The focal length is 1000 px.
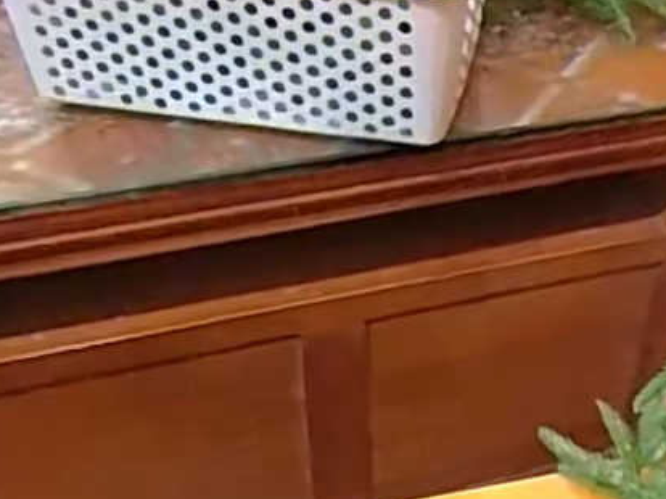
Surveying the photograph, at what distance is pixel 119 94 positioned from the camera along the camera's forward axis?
0.655 metres

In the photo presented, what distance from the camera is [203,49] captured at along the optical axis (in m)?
0.614

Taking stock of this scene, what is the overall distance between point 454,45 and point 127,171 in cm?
21.2

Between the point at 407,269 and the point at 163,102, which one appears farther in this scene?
the point at 407,269

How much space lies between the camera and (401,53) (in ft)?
1.889

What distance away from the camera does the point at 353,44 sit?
1.899 ft

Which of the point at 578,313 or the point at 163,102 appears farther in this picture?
the point at 578,313

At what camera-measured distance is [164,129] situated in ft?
2.161

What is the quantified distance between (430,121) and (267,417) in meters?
0.348

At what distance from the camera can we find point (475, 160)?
26.17 inches

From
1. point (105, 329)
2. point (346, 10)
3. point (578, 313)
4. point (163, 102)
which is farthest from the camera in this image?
point (578, 313)

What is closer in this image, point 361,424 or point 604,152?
point 604,152

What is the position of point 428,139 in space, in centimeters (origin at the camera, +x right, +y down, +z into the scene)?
(6.0, -6.8, 61.9)

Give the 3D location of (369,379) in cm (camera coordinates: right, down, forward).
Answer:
(3.0, 10.7, 83.1)

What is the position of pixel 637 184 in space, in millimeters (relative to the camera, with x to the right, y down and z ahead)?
(248, -53, 799)

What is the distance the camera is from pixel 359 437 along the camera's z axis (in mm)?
871

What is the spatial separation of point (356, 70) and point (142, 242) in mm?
177

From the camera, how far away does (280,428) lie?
0.860m

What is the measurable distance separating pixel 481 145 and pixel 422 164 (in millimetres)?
42

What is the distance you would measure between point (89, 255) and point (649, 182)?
1.453 ft

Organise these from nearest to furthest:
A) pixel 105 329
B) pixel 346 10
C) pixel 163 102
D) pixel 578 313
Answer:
pixel 346 10, pixel 163 102, pixel 105 329, pixel 578 313

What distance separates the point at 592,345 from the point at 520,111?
0.848 ft

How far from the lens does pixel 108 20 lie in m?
0.616
